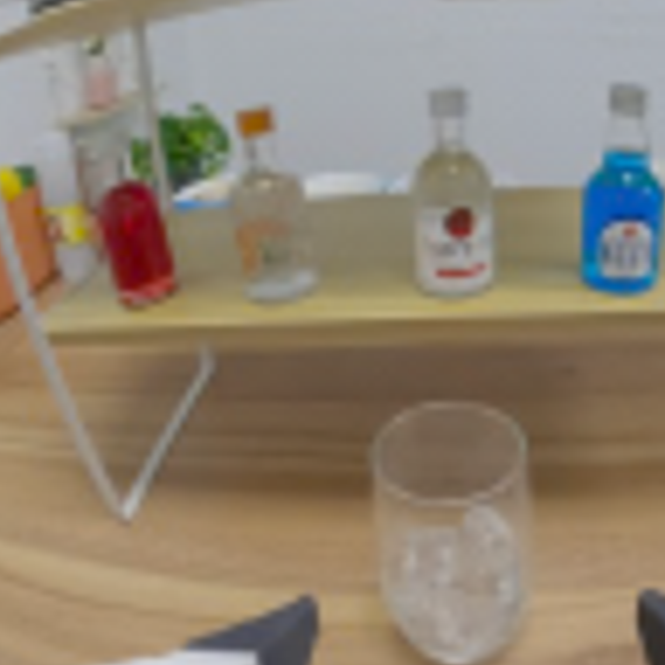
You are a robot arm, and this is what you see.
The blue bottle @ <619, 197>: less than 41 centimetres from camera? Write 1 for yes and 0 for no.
1

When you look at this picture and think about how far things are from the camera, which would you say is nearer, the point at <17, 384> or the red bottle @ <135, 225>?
It's the red bottle @ <135, 225>.

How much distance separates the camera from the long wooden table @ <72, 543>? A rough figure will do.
40 centimetres.

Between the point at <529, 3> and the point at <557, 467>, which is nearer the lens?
That's the point at <557, 467>.

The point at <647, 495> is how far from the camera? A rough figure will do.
About 35 centimetres.

